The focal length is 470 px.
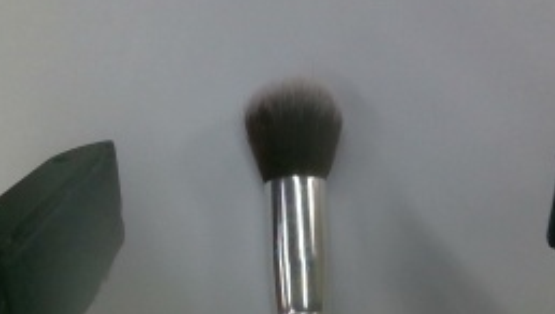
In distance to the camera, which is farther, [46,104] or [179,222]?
[46,104]

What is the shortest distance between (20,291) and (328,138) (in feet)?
0.343

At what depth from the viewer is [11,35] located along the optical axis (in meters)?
0.215

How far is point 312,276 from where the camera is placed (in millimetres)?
142

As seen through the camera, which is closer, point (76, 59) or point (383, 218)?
point (383, 218)

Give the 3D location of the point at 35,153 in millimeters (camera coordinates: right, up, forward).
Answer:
(-98, 2, 192)

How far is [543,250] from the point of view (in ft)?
0.496

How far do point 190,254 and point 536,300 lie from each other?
0.377 ft

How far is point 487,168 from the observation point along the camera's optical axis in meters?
0.162

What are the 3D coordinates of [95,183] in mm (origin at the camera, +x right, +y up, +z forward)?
(-32, -5, 85)

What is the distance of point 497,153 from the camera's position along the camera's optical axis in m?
0.163

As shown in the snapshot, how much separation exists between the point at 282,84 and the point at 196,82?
0.117 feet

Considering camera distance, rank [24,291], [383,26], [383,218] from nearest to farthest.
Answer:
[24,291], [383,218], [383,26]

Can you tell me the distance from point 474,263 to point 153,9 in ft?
0.545

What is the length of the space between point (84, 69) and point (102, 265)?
137 mm

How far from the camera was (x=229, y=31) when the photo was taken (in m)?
0.198

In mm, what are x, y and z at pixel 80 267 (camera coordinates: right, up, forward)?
(-33, -19, 81)

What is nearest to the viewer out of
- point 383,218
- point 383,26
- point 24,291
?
point 24,291

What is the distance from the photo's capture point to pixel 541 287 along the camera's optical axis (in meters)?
0.148

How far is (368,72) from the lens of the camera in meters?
0.181

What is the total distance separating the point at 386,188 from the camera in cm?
16.6

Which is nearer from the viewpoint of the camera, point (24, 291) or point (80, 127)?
point (24, 291)

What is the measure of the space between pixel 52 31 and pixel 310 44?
119 millimetres
